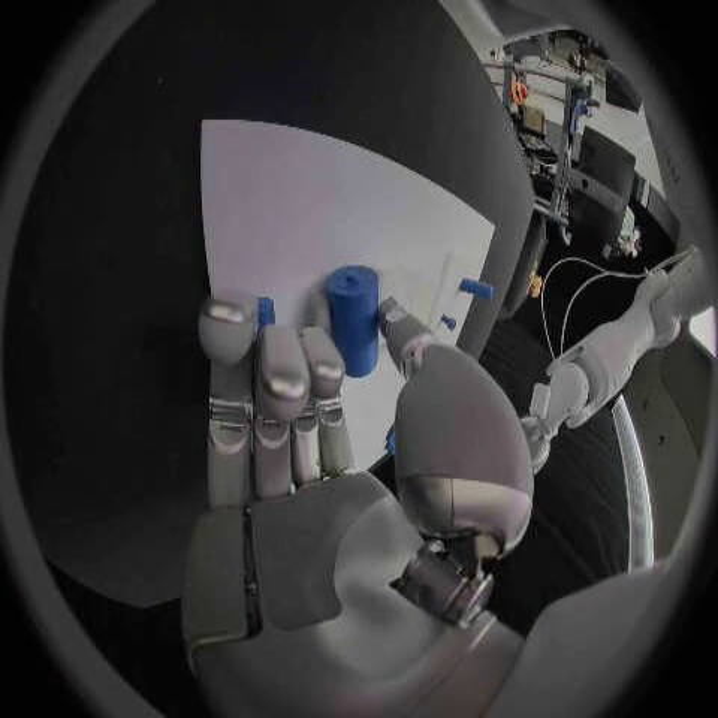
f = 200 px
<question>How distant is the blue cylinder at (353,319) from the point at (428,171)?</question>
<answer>Measured in 3D, the distance from the point at (428,171) to the blue cylinder at (353,319) is 0.125 m.</answer>
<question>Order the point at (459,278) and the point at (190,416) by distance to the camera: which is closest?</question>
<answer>Out of the point at (459,278) and the point at (190,416), closest to the camera is the point at (190,416).</answer>
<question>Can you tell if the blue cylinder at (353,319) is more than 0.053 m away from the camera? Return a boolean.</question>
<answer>True</answer>
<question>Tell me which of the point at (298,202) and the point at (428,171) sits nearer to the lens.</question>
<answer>Comparing the point at (298,202) and the point at (428,171), the smaller distance from the camera belongs to the point at (298,202).</answer>
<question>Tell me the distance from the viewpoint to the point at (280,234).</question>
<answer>The depth of the point at (280,234) is 0.095 m.</answer>
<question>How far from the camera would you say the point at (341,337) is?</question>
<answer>From where the picture was taken, the point at (341,337) is about 0.134 m away.</answer>
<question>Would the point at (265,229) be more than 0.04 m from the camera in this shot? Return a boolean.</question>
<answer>True</answer>
